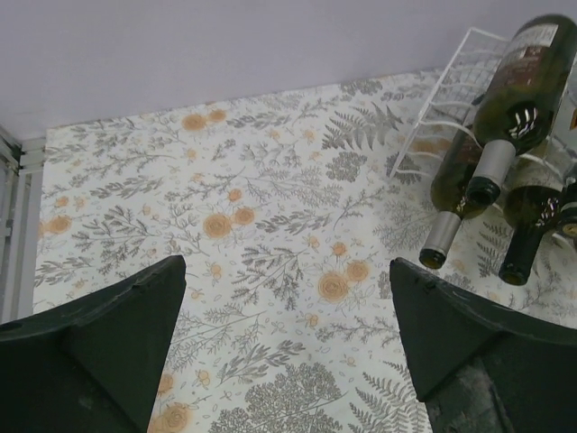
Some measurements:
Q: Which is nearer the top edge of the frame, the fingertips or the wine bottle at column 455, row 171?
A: The wine bottle at column 455, row 171 is closer to the top edge than the fingertips.
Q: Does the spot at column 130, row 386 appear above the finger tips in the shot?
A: No.
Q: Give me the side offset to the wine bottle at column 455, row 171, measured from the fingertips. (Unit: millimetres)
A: Probably 207 mm right.
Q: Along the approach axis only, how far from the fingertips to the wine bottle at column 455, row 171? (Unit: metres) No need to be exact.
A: 0.25 m forward.
